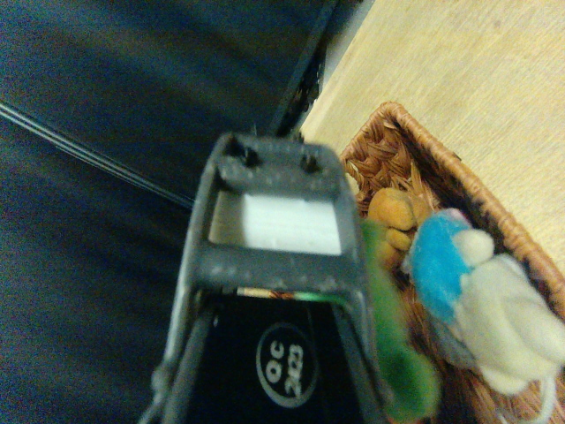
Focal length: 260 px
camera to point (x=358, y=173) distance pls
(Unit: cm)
Around 24.9 centimetres.

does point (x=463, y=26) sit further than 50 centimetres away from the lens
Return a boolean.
false

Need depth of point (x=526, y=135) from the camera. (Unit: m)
Depth: 0.174 metres.

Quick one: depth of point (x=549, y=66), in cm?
17.1 centimetres or so.

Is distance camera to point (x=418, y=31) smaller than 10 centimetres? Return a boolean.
false

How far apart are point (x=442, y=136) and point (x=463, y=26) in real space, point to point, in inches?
About 4.7 inches apart.

